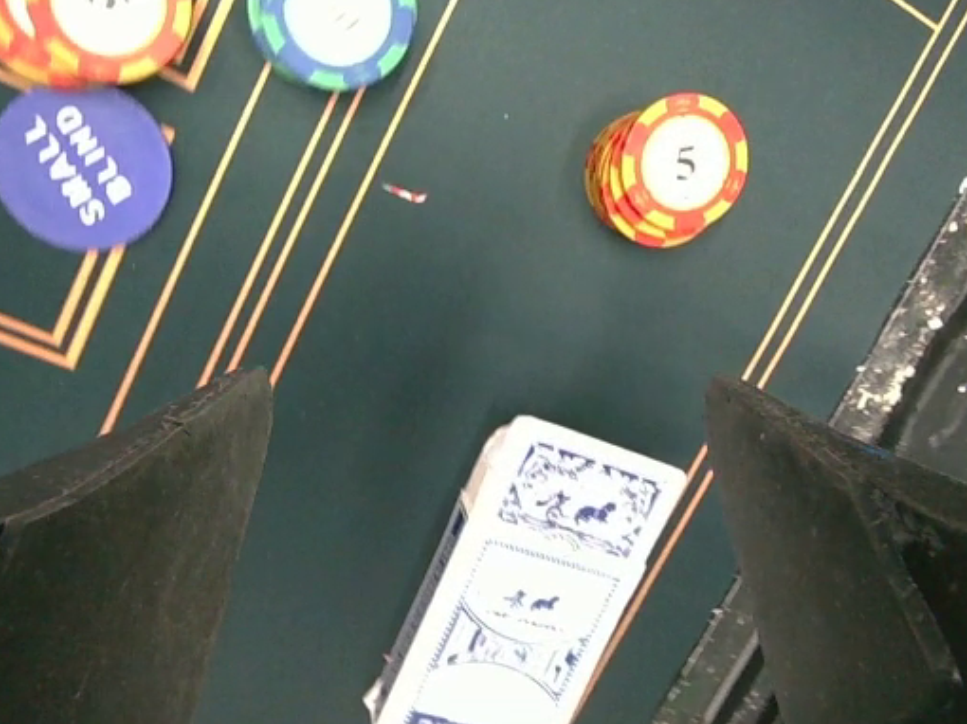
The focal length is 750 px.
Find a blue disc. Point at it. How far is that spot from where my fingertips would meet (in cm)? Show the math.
Where the fingertips would meet: pixel (486, 390), depth ≈ 14.9 cm
Blue disc: pixel (330, 8), depth ≈ 19.3 cm
Forward = object depth − fingertip depth = 19.3 − 14.9 = 4.4 cm
Right of the fingertips ≈ -4.1 cm
Down from the fingertips ≈ -9.4 cm
Total distance = √(forward² + right² + down²) = √(4.4² + (-4.1)² + (-9.4)²) = 11.2 cm
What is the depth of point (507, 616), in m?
0.250
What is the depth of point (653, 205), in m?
0.219
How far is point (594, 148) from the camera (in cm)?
23.5
